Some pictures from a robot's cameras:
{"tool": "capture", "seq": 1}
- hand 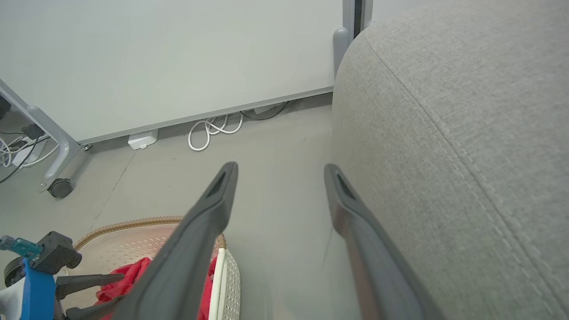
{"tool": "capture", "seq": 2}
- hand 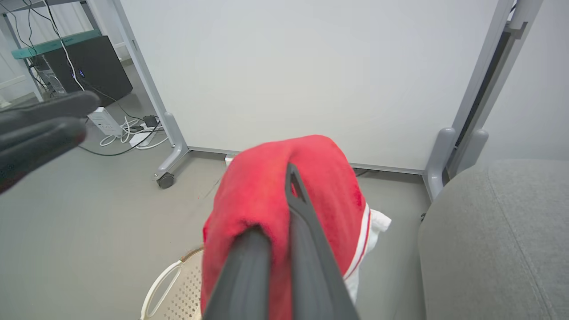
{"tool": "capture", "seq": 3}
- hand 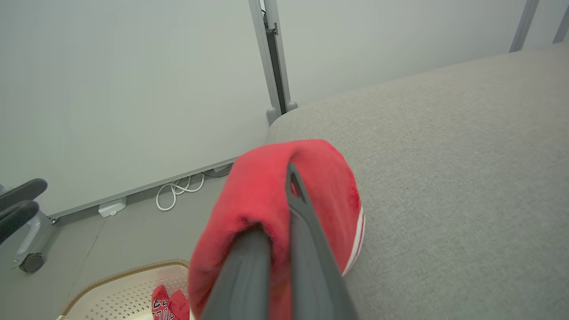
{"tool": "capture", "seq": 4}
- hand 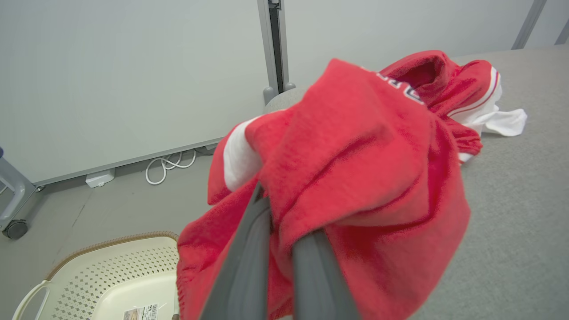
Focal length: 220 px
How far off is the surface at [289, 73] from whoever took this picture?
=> roughly 754 millimeters
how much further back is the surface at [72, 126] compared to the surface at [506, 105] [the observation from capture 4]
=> roughly 360 millimeters
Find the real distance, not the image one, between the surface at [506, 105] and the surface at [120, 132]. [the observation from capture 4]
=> roughly 986 millimeters
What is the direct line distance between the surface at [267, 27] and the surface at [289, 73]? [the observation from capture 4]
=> roughly 161 millimeters
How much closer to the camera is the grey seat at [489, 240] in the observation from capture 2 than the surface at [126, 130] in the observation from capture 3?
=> 430 millimeters
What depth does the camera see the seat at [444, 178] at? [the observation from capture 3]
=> roughly 246 millimeters
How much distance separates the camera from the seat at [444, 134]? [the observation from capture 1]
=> roughly 140 millimeters
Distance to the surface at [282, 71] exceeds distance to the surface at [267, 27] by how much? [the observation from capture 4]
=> roughly 104 millimeters
